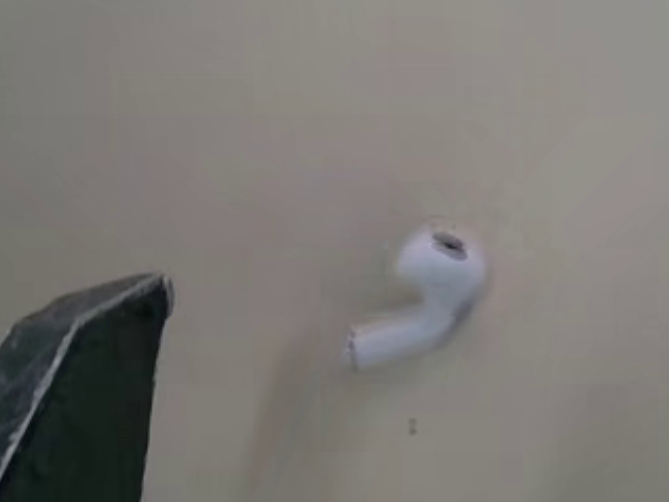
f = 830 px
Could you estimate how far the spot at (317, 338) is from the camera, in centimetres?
14.9 centimetres
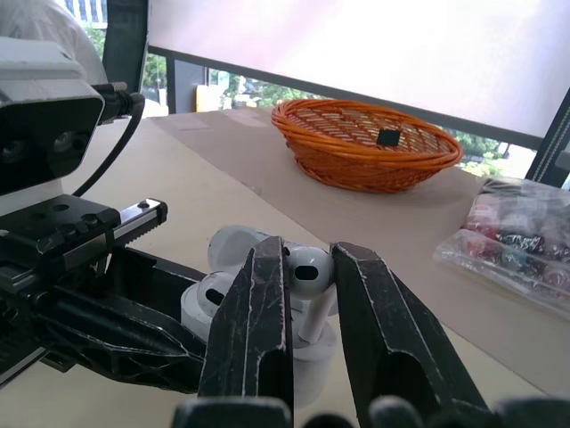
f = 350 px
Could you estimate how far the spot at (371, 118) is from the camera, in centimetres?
59.9 centimetres
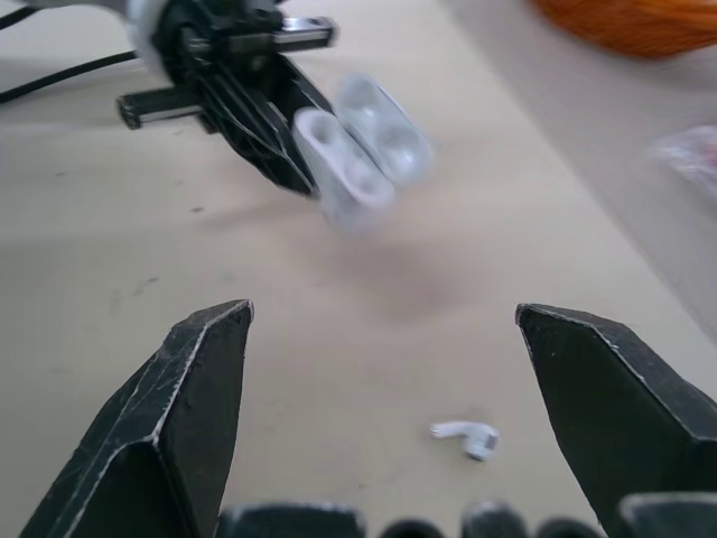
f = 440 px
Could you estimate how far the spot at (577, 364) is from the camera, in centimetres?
8.0 centimetres
